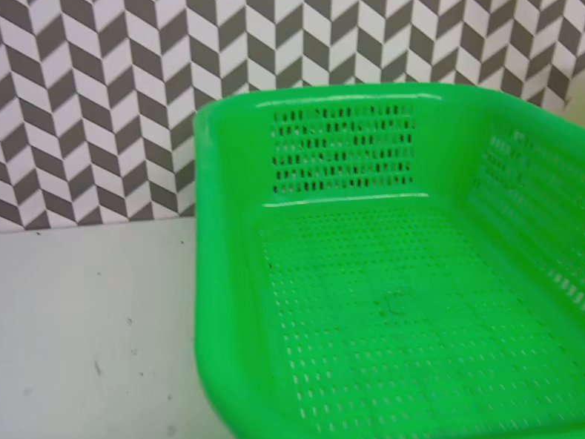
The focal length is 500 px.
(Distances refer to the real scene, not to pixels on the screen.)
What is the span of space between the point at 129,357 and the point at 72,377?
0.036 meters

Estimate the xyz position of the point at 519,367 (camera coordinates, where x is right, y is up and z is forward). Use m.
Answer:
(0.131, -0.082, 0.307)

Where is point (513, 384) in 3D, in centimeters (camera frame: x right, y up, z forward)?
(12.3, -8.8, 29.5)

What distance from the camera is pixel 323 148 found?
0.434m

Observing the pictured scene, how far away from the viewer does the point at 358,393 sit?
0.932ft

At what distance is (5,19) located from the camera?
387 mm

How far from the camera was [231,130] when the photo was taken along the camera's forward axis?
15.67 inches

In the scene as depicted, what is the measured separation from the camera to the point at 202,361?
0.562 feet

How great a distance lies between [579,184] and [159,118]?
32.6cm

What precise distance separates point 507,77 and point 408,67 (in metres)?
0.101

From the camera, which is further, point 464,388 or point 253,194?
point 253,194

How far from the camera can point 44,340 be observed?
314mm

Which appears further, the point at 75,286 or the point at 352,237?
the point at 352,237

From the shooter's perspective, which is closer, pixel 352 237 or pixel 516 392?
pixel 516 392

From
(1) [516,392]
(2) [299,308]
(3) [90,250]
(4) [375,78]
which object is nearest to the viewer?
(1) [516,392]

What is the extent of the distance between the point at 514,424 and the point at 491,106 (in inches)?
9.67

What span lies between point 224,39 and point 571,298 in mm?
319

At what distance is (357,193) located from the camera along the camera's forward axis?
18.07 inches

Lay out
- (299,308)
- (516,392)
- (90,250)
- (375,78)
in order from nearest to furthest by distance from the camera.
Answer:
(516,392) < (299,308) < (90,250) < (375,78)

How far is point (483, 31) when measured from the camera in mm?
485

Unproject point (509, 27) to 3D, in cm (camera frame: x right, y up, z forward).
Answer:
(19.5, 16.4, 48.9)

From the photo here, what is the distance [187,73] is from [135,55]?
0.152 feet

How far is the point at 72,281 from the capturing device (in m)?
0.369
